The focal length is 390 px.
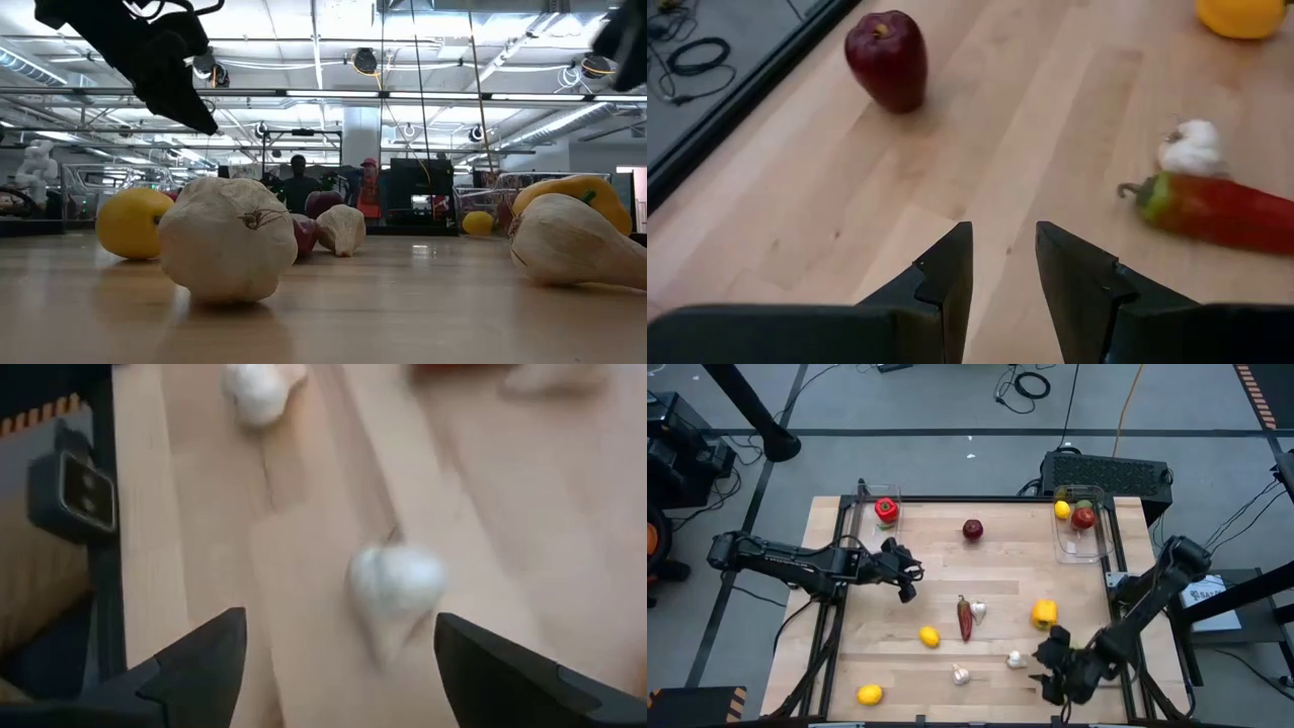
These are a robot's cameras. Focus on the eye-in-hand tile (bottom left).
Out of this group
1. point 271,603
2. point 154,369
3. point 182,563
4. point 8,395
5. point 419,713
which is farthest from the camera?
point 8,395

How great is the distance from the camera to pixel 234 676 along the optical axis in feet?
0.297

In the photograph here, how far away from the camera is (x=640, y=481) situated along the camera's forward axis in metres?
0.218

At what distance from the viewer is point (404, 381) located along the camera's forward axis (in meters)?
0.271

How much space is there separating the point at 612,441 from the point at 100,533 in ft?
1.046

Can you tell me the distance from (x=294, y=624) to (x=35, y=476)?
0.613 feet

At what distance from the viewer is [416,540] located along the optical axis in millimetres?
228

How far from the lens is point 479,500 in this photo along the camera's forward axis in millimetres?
230

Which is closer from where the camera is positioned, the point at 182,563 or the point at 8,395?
the point at 182,563

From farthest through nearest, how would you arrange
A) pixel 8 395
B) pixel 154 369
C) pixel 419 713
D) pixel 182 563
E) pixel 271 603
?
pixel 8 395
pixel 154 369
pixel 182 563
pixel 271 603
pixel 419 713

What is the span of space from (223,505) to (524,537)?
184 millimetres

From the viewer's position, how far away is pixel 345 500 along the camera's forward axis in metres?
0.246

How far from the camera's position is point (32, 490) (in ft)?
0.768

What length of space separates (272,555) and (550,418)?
0.188 meters

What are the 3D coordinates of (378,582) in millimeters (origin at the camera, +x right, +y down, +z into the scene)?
(26, 18, 187)

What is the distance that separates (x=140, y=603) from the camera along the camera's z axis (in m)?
0.247

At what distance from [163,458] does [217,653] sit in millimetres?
247

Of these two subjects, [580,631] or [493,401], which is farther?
[493,401]

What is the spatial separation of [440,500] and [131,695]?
208 millimetres

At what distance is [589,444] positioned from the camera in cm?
23.1

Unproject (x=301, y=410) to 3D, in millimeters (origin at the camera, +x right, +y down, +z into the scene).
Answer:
(-16, -95, 278)

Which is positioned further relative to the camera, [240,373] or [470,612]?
[240,373]

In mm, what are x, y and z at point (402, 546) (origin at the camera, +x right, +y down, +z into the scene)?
(45, 1, 229)
